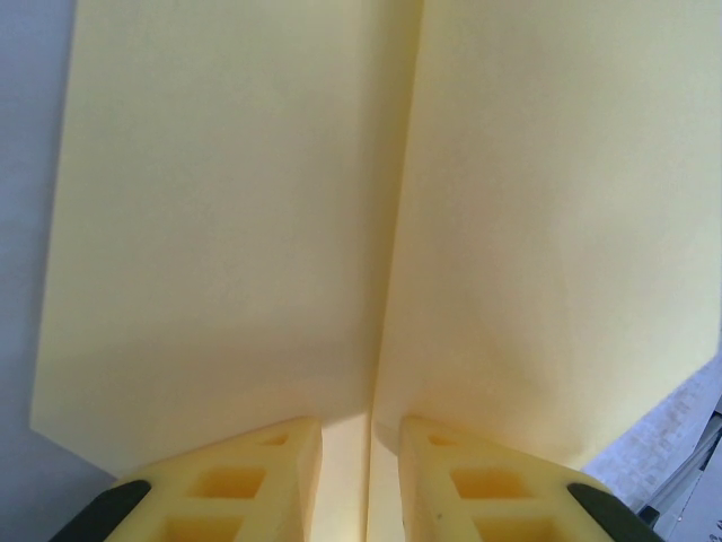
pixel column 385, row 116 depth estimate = 7.5 centimetres
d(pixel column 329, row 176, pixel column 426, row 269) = 2.8 centimetres
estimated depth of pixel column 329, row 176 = 7.2 centimetres
